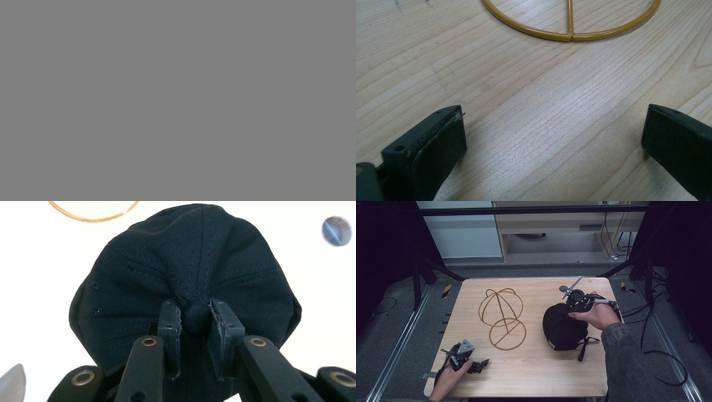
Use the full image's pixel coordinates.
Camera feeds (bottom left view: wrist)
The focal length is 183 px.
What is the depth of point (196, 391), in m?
0.110
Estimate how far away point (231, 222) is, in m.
0.129
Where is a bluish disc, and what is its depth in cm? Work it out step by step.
Pixel: (336, 230)
Edge pixels: (336, 216), (336, 246)
Size in the image = 246 - 216 = 30 px
Physical size: about 4.9 cm
Distance = focal length * physical size / size in the image = 183 * 4.9 / 30 = 29.9 cm
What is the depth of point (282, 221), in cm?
27.9
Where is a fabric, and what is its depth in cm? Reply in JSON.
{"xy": [189, 264], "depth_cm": 10.6}
